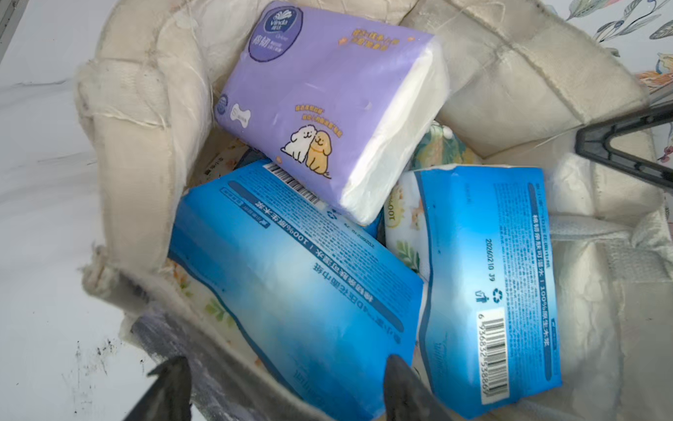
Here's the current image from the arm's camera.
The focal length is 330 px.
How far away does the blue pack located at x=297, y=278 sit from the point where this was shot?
About 15.3 cm
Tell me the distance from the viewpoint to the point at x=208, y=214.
About 15.0 cm
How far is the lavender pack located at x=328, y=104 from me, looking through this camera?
About 17.6 cm
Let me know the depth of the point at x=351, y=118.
About 17.1 cm
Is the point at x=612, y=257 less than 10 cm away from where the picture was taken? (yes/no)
No
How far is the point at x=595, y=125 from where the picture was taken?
About 22.0 cm
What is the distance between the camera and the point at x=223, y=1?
About 17.5 cm
